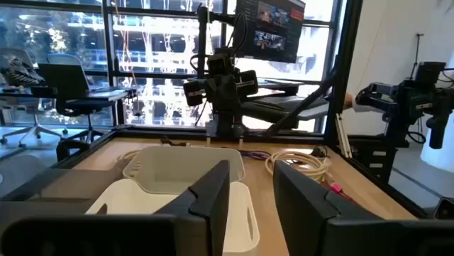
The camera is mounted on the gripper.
The white bin near (x=126, y=200) lies ahead of the gripper tips, along the gripper axis, by 0.181 meters.
The left-right offset of the white bin near (x=126, y=200) with respect to the end effector is 0.160 meters to the left.
